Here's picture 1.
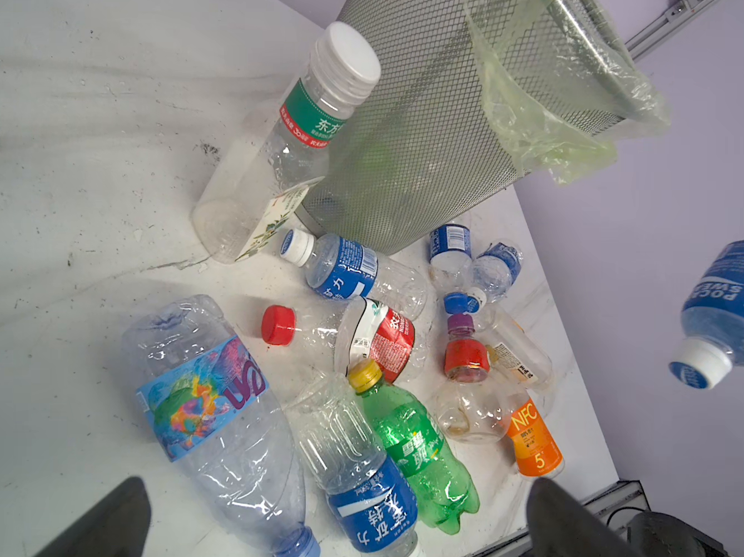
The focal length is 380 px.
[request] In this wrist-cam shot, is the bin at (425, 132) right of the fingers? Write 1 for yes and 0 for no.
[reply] 1
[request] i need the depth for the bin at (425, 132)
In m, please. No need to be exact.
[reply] 0.30
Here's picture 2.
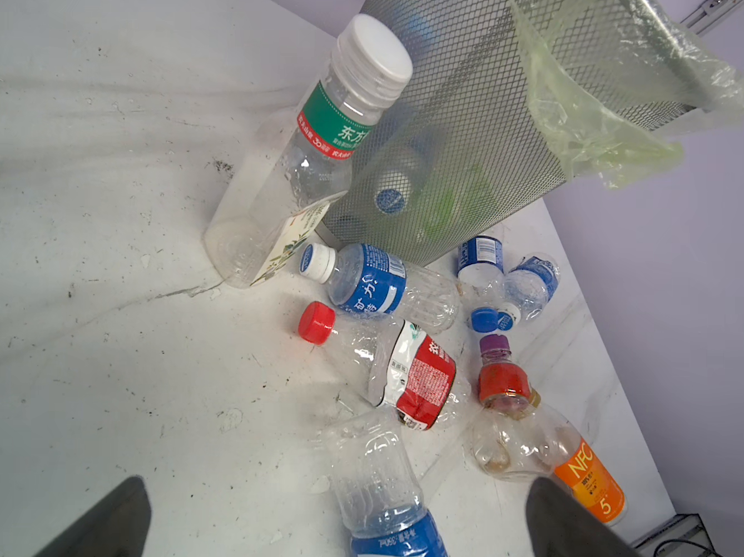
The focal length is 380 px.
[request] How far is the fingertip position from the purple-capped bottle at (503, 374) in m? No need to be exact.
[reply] 0.35
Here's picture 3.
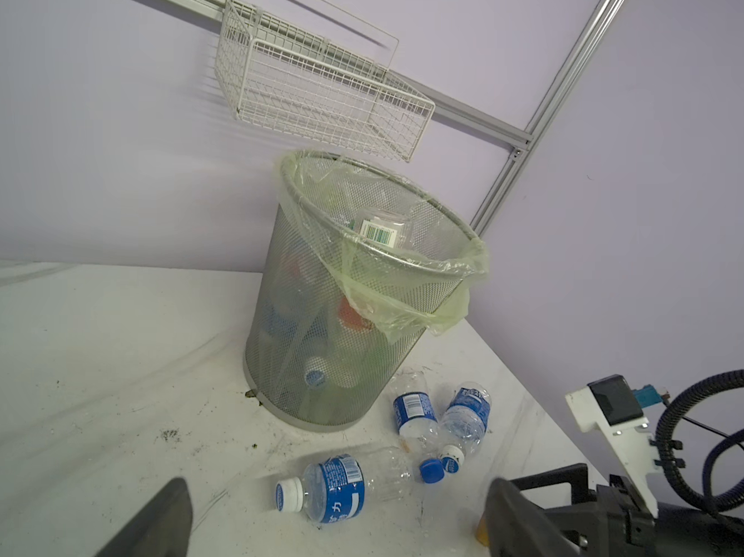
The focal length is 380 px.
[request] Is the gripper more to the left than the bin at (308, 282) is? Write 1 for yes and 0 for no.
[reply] 0
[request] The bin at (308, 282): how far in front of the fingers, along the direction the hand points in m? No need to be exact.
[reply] 0.31
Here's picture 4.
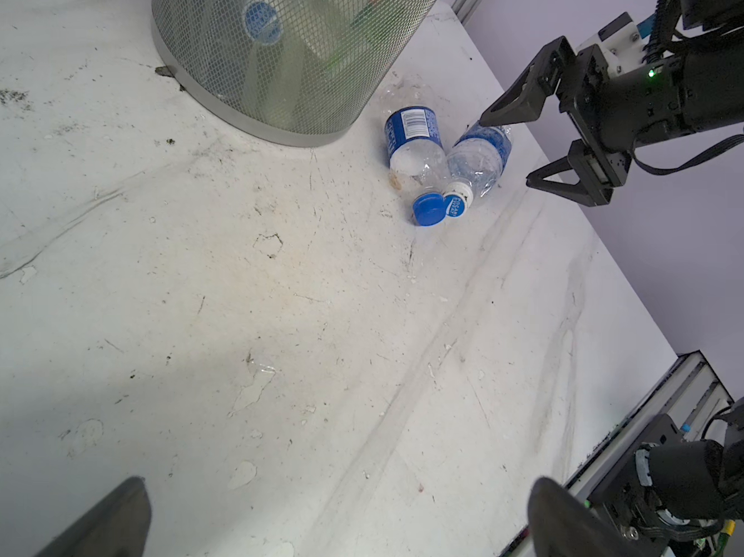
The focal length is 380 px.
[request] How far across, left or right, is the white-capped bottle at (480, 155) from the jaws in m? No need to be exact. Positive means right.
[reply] 0.16
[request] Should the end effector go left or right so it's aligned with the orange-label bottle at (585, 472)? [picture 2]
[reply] right
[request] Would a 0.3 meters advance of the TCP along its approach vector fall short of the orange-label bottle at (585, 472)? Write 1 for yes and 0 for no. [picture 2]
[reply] 0
